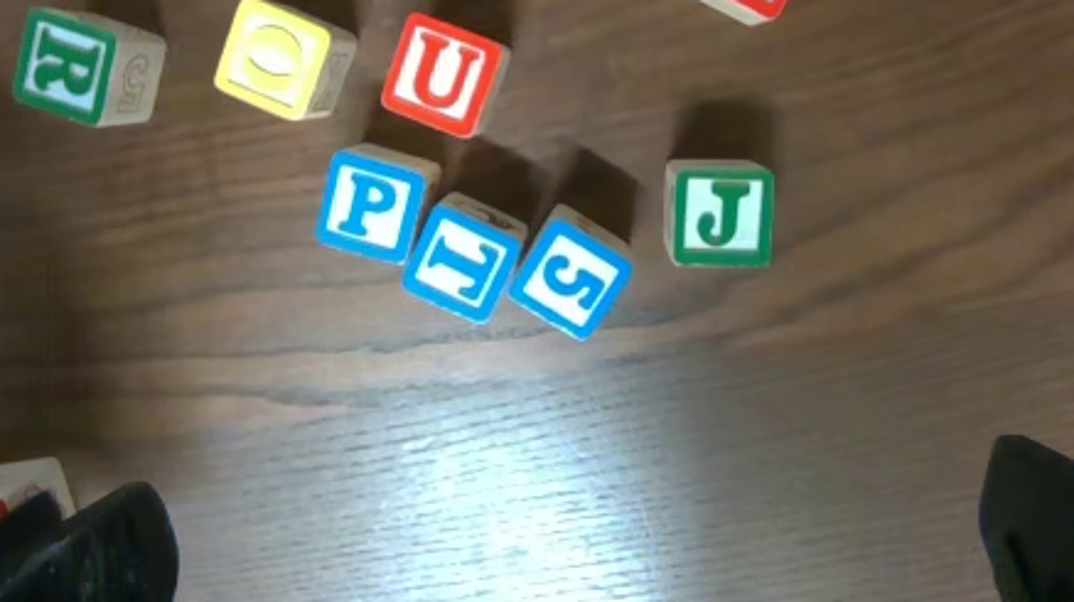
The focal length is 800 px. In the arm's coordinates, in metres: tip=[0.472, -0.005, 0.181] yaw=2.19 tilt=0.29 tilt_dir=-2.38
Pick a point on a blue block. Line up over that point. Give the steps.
Blue block: pixel (576, 271)
Where the gripper would land: (574, 275)
Offset right in the picture ≈ 0.000 m
Offset up in the picture ≈ 0.002 m
Picture right, in the arm's axes = (cos(yaw), sin(yaw)) = (cos(2.19), sin(2.19)) = (-0.580, 0.814)
Picture up, in the arm's axes = (-sin(yaw), cos(yaw)) = (-0.814, -0.580)
Move = offset right × picture right + offset up × picture up = 0.000 × (-0.580, 0.814) + 0.002 × (-0.814, -0.580) = (-0.002, -0.001) m
Target = tip + move = (0.472, -0.005) + (-0.002, -0.001) = (0.470, -0.006) m
Length of the move = √((-0.002)² + (-0.001)²) = 0.002 m
Already lined up (within 0.02 m)? 0.002 < 0.02, so yes
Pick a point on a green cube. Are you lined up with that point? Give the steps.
Green cube: pixel (718, 217)
Where the gripper would land: (574, 275)
Offset right in the picture ≈ 0.044 m
Offset up in the picture ≈ 0.019 m
Picture right, in the arm's axes = (cos(yaw), sin(yaw)) = (cos(2.19), sin(2.19)) = (-0.580, 0.814)
Picture up, in the arm's axes = (-sin(yaw), cos(yaw)) = (-0.814, -0.580)
Move = offset right × picture right + offset up × picture up = 0.044 × (-0.580, 0.814) + 0.019 × (-0.814, -0.580) = (-0.041, 0.025) m
Target = tip + move = (0.472, -0.005) + (-0.041, 0.025) = (0.431, 0.020) m
Length of the move = √((-0.041)² + 0.025²) = 0.048 m
Lined up (within 0.02 m)? 0.048 ≥ 0.02, so no
